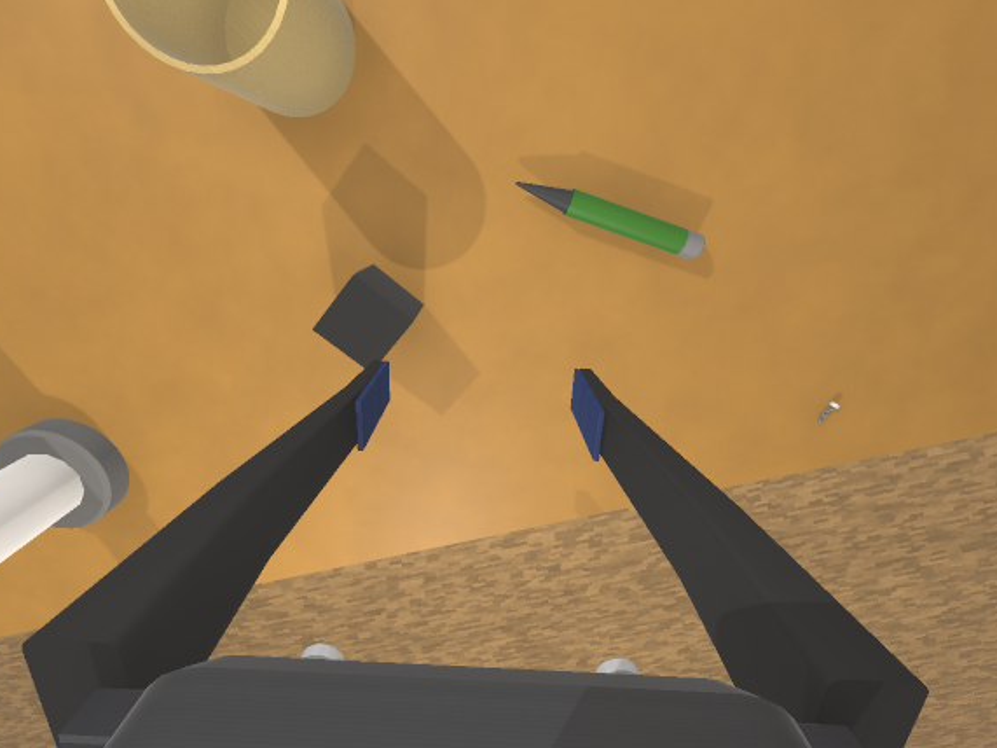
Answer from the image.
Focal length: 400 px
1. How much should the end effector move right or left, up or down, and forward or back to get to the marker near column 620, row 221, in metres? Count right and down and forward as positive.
[+0.086, -0.065, +0.107]
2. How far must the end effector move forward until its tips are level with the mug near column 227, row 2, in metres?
0.114
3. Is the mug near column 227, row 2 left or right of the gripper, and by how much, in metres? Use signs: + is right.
-0.148
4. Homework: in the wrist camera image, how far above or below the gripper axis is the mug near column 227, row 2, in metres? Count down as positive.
-0.186
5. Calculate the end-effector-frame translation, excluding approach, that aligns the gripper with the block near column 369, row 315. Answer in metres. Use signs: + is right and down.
[-0.069, -0.010]
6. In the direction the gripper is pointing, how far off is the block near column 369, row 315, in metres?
0.079
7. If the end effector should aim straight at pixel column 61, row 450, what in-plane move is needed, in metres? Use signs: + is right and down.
[-0.316, +0.101]
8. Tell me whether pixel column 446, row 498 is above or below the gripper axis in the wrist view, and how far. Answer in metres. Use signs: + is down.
+0.158
